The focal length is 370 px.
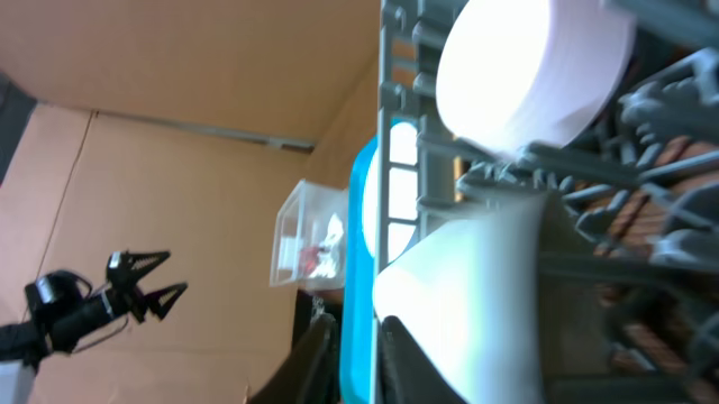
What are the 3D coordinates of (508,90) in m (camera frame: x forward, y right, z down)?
(0.191, 0.080, -0.058)

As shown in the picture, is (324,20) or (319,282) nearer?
(324,20)

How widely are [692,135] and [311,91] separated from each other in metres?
0.810

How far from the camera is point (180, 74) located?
33.15 inches

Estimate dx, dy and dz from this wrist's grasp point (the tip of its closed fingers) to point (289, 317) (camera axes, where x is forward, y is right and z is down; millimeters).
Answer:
(1045, -209, 330)

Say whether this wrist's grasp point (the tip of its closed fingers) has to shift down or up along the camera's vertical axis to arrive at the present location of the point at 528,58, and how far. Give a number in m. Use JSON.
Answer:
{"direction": "up", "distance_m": 0.105}

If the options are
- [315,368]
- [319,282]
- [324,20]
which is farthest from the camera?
[319,282]

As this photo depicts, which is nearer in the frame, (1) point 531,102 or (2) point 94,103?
(1) point 531,102

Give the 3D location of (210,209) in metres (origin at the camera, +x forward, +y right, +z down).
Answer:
(1.151, -0.460, 0.028)

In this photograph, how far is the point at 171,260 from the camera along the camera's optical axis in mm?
1091

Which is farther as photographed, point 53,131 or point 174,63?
point 53,131

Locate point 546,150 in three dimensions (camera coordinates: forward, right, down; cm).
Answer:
(17.0, 8.9, -2.3)

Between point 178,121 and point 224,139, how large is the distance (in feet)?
0.504

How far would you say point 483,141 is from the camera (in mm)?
214

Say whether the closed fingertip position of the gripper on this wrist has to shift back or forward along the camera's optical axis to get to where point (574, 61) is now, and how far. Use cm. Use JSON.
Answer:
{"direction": "forward", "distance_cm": 7.7}

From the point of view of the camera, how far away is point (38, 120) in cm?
108.3

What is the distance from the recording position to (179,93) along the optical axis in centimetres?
93.1

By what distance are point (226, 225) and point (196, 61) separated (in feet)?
1.746

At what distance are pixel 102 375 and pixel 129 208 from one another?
1.558 ft

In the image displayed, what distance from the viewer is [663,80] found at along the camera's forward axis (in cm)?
18.8

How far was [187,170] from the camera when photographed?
3.800 ft

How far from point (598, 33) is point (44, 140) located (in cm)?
138.0

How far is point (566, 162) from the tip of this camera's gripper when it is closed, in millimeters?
138

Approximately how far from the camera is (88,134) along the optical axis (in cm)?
110.4

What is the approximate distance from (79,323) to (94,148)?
0.708 meters

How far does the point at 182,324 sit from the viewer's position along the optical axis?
1.072 m

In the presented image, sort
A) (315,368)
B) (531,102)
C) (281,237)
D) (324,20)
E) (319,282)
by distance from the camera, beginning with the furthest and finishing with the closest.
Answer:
(281,237) → (319,282) → (324,20) → (531,102) → (315,368)
